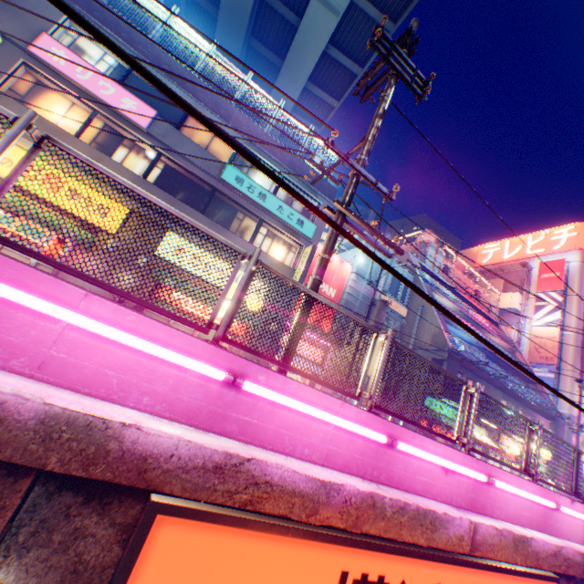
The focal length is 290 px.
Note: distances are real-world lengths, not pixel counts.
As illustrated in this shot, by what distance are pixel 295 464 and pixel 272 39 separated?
2932 centimetres

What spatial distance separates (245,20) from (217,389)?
88.9 feet

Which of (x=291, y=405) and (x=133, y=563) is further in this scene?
(x=291, y=405)

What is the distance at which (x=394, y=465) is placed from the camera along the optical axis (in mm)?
3984

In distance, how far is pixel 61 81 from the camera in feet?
38.1

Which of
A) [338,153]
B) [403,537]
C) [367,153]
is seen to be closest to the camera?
[403,537]

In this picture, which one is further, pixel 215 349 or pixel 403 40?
pixel 403 40

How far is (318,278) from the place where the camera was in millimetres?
4914

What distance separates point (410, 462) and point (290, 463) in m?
2.22

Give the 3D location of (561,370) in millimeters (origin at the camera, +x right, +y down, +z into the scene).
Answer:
(29002, 8490, 31406)

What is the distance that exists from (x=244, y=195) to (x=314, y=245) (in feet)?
14.5

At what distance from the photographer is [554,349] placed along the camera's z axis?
105 ft

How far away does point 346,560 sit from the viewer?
9.64 feet

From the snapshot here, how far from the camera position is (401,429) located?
4117 mm

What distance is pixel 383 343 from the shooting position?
4.80 metres

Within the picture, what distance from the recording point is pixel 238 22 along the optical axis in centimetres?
2106

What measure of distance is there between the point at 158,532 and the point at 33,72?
16.9 metres

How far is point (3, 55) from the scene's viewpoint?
10828mm

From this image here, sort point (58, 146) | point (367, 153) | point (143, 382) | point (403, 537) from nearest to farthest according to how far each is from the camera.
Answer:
1. point (143, 382)
2. point (58, 146)
3. point (403, 537)
4. point (367, 153)

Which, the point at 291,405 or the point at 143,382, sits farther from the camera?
the point at 291,405

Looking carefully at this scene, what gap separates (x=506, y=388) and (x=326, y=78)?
95.2ft

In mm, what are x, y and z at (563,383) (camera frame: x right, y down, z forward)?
(28617, 9667, 30781)

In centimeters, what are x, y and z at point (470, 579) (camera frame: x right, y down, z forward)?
(231, 372, 378)
